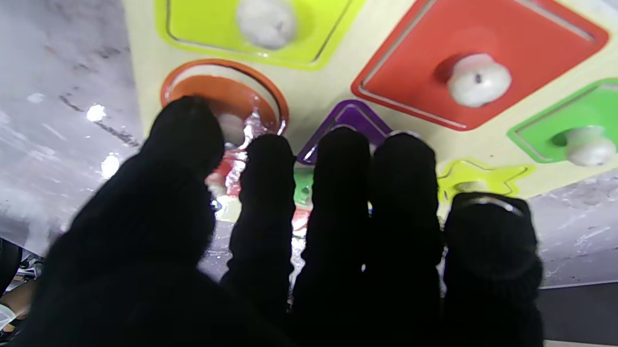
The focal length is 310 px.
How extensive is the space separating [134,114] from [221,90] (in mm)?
51

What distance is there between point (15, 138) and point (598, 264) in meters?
0.464

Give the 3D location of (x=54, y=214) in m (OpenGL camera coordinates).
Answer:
(-0.228, -0.036, -0.277)

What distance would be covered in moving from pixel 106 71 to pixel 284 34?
0.069 m

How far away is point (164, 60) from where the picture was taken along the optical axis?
0.091 meters

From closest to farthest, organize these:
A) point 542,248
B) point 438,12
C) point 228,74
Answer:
point 438,12 < point 228,74 < point 542,248

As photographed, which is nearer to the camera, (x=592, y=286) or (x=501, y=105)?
(x=501, y=105)

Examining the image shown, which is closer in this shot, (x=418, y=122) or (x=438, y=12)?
(x=438, y=12)

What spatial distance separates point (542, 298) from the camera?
43.5 centimetres

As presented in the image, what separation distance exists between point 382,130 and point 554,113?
54 mm

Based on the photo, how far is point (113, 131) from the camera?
0.140m

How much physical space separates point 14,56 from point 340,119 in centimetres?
11.3

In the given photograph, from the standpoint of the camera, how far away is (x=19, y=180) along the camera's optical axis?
209 millimetres

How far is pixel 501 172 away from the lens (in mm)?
133

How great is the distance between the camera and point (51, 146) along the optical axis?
0.521ft

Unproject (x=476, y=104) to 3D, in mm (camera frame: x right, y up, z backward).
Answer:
(46, 19, -86)

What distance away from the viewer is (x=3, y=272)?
1.090 m

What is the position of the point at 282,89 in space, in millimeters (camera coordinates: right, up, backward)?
(-8, 27, -98)

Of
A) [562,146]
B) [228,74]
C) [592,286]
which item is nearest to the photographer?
[228,74]

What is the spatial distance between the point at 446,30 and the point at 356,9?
0.077ft

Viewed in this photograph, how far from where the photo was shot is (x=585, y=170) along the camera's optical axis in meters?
0.134

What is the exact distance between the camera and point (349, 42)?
0.265ft

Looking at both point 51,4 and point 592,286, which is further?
point 592,286
